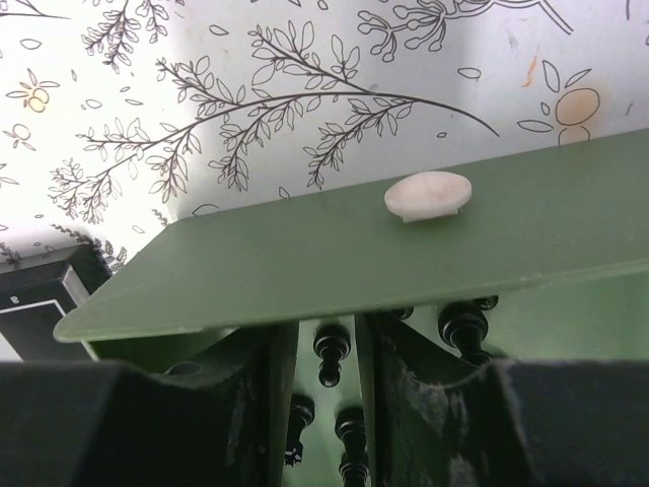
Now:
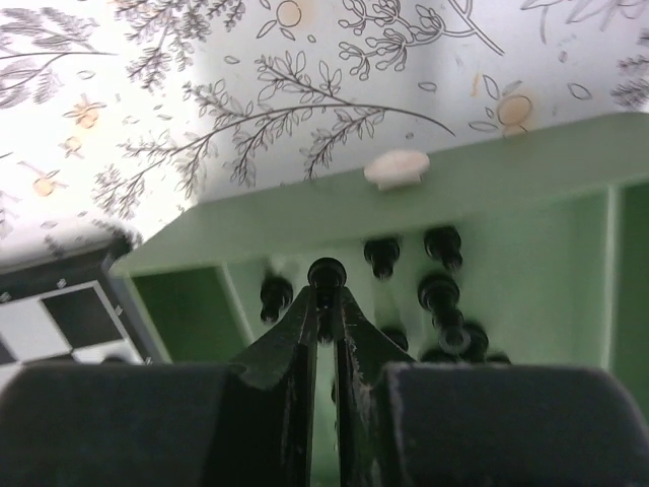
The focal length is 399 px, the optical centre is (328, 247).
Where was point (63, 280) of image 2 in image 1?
[15, 298]
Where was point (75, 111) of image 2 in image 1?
[21, 90]
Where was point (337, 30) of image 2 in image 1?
out of view
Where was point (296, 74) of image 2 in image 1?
[301, 52]
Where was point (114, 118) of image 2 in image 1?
[70, 101]
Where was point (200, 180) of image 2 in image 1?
[180, 180]
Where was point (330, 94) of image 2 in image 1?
[344, 79]
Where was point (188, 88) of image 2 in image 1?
[162, 66]
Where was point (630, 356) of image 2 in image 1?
out of view
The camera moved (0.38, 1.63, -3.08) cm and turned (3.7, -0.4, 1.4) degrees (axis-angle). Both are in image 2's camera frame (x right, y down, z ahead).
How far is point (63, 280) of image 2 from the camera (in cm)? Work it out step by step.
Match in image 1: (15, 298)
Lens distortion: small
Corrected for the turn = (15, 298) rotated by (-3.7, 0.4, -1.4) degrees = (18, 332)
Parallax in y = 332 - 280 = 52 px
Pixels from centre = 332 - 247 = 85 px
Depth = (focal length × move down - pixels from centre × move ahead) / parallax = (399 × 1.63 - 85 × (-3.08)) / 52 = (650.37 - (-261.8)) / 52 = 912.17 / 52 = 17.5 cm
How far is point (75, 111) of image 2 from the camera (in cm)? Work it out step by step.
Match in image 1: (21, 90)
Lens distortion: small
Corrected for the turn = (21, 90) rotated by (-3.7, 0.4, -1.4) degrees = (29, 127)
Parallax in x = 29 - 75 = -46 px
Pixels from centre = 29 - 328 = -299 px
Depth = (focal length × move right - pixels from centre × move ahead) / parallax = (399 × 0.38 - (-299) × (-3.08)) / (-46) = (151.62 - 920.92) / (-46) = -769.3 / (-46) = 16.7 cm
